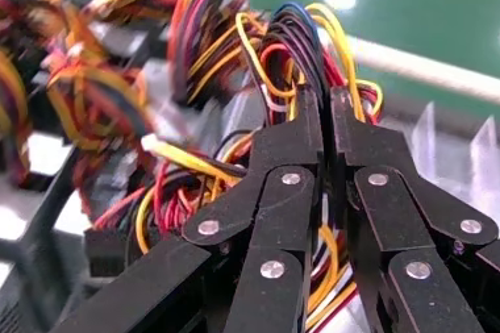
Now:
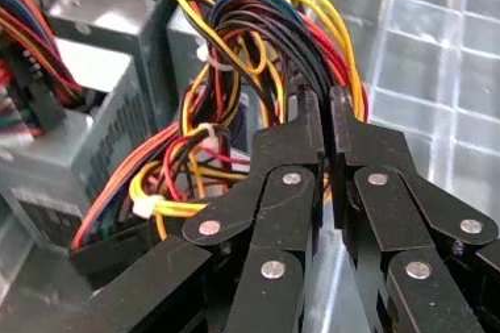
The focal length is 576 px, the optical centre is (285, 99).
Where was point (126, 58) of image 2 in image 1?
[6, 268]
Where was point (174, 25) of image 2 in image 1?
[61, 225]
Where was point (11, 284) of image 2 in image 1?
out of view
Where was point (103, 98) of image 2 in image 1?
out of view
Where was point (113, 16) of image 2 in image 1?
out of view
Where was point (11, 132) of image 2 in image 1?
out of view
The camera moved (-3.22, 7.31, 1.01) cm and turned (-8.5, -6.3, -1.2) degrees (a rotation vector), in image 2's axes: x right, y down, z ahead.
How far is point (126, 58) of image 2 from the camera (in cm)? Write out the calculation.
Same point in image 1: (6, 268)
Lens distortion: small
With the camera's turn undone = (6, 268) rotated by (8.5, 6.3, 1.2) degrees = (85, 168)
Shift in y = 168 - 58 = 110 px
Pixels from centre = 168 - 99 = 69 px
Depth = (focal length × move down - pixels from centre × move ahead) / shift = (576 × 7.31 - 69 × 1.01) / 110 = (4210.56 - 69.69) / 110 = 4140.87 / 110 = 37.6 cm
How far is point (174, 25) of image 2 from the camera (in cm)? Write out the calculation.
Same point in image 1: (61, 225)
Lens distortion: small
With the camera's turn undone = (61, 225) rotated by (8.5, 6.3, 1.2) degrees = (133, 131)
Shift in y = 131 - 25 = 106 px
Pixels from centre = 131 - 99 = 32 px
Depth = (focal length × move down - pixels from centre × move ahead) / shift = (576 × 7.31 - 32 × 1.01) / 106 = (4210.56 - 32.32) / 106 = 4178.24 / 106 = 39.4 cm
